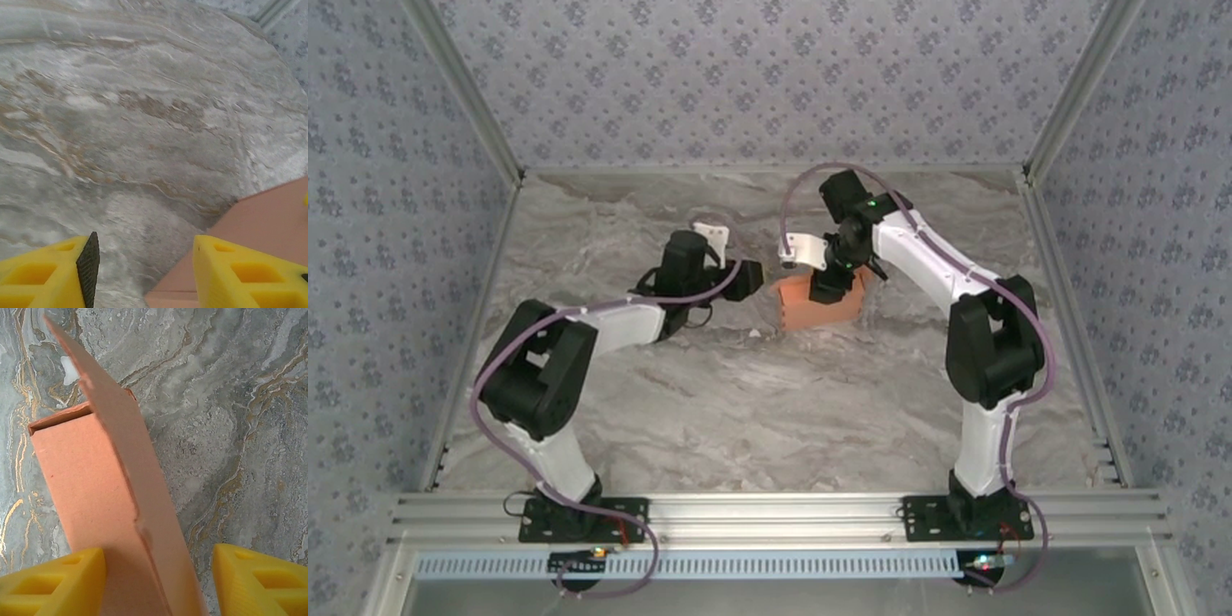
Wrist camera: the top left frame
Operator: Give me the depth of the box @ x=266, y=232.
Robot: 170 millimeters
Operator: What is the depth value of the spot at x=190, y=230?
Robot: 234 millimeters
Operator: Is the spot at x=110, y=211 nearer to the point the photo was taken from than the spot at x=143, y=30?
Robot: yes
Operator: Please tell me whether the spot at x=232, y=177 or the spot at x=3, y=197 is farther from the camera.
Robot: the spot at x=232, y=177
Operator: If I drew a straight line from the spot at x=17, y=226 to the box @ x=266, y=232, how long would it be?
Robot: 164 millimeters
